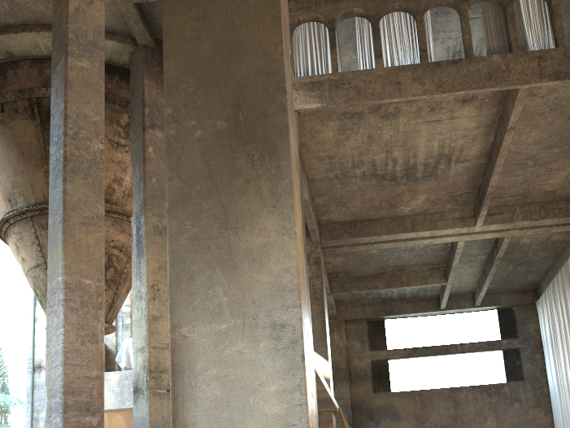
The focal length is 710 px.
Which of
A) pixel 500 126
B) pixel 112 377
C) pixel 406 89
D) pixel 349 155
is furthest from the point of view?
pixel 349 155

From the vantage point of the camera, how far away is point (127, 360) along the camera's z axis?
13930 mm

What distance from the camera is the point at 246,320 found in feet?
18.9

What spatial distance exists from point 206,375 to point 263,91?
2537 mm

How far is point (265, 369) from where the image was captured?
5572mm

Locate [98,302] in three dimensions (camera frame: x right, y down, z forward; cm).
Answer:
(-138, 66, 536)

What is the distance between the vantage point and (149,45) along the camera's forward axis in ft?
27.1

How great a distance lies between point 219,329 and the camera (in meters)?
5.75

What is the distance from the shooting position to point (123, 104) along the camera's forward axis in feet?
28.5

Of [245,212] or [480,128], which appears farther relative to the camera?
[480,128]

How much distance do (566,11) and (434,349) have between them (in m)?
14.1

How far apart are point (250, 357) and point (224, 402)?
1.33ft

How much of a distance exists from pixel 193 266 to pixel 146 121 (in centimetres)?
245

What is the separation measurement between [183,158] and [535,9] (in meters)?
10.9

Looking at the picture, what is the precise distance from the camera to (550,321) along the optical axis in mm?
25961

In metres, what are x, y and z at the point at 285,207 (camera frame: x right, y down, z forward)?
(0.01, -0.05, 6.08)

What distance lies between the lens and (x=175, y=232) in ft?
20.1

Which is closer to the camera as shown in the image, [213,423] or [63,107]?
[213,423]

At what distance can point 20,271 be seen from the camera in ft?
194

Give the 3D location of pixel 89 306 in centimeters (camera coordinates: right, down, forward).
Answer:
(-144, 68, 531)

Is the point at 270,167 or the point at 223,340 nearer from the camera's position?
the point at 223,340

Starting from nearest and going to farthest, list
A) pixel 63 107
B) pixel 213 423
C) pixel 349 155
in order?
pixel 213 423
pixel 63 107
pixel 349 155

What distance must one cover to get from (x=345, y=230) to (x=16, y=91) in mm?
13603
